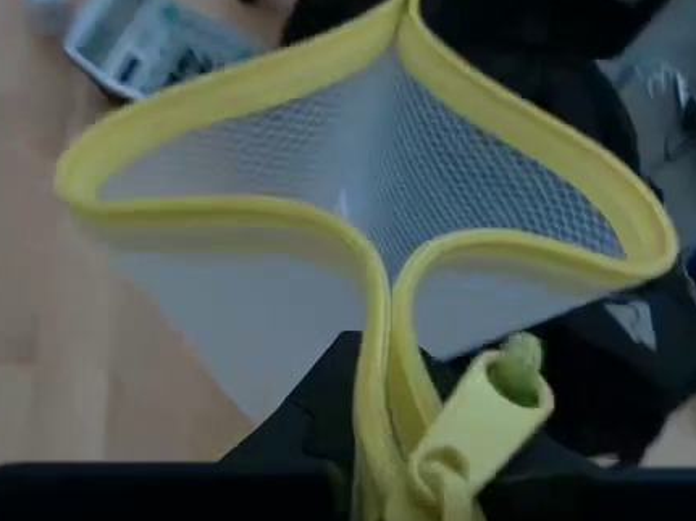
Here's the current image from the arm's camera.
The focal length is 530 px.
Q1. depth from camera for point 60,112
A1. ~0.39 m

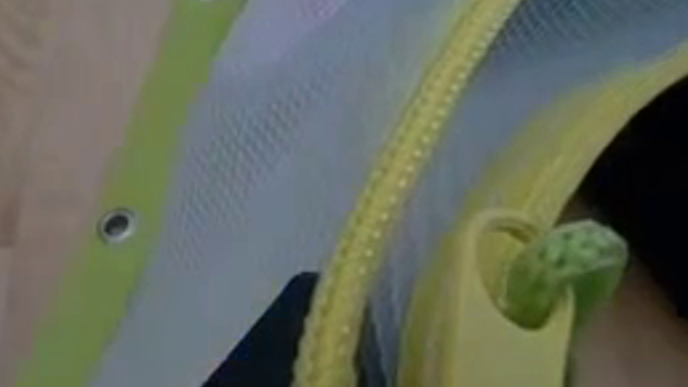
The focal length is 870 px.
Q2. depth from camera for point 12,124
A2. ~0.31 m

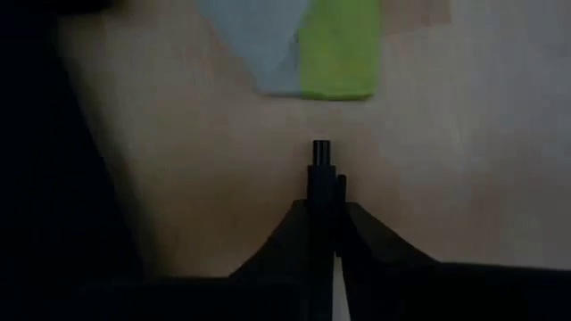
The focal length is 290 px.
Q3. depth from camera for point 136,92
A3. ~0.11 m

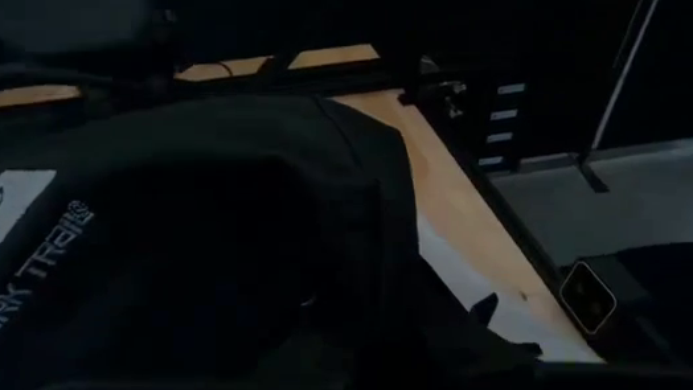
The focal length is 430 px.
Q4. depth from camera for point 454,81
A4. ~0.67 m

